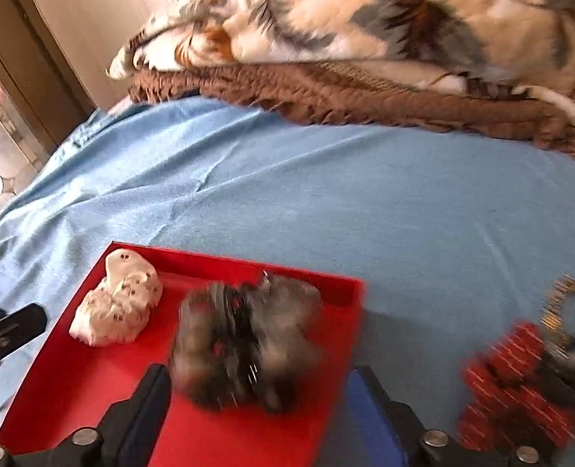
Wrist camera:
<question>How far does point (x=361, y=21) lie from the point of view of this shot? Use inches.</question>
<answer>12.1</answer>
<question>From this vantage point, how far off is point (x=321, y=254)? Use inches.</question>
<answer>10.8</answer>
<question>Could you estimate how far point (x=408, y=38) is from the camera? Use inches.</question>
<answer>11.7</answer>
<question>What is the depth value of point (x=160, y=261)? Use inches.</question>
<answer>10.8</answer>
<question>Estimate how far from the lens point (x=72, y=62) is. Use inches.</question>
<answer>34.3</answer>
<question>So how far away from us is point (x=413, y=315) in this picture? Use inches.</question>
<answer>8.6</answer>
